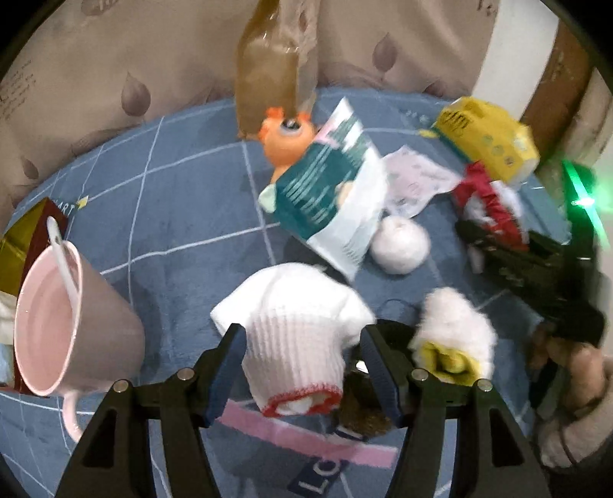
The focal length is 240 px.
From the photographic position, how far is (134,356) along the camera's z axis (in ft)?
0.392

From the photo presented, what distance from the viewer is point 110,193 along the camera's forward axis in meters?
0.205

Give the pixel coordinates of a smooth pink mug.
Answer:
(57, 326)

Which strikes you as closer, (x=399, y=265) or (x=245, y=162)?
(x=399, y=265)

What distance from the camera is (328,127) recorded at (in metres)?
0.138

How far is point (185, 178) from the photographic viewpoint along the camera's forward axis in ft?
0.697

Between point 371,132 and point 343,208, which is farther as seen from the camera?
point 371,132

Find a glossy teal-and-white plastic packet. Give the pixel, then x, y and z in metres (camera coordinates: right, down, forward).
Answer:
(333, 207), at (0.018, -0.032, 0.131)

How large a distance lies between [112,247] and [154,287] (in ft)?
0.253

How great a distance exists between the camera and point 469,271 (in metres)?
0.174

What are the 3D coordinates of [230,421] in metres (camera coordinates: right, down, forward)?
(-0.044, 0.096, 0.115)

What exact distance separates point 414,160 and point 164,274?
0.858ft

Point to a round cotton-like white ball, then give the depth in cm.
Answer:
(400,247), 14.9 cm

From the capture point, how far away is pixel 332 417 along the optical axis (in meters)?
0.122

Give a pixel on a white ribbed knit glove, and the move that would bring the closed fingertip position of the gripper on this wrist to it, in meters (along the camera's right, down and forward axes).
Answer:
[295, 333], offset (-0.003, -0.001, -0.022)

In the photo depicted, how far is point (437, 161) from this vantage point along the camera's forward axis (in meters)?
0.248

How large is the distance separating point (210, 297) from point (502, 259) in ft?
0.700

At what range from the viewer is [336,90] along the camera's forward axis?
12.94 inches

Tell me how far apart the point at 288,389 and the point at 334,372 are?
0.022 meters

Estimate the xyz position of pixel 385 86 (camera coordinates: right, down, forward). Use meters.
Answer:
(0.170, -0.359, 0.355)

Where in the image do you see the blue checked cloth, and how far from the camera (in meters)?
[184,214], 0.190 meters

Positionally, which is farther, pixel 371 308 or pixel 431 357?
pixel 371 308
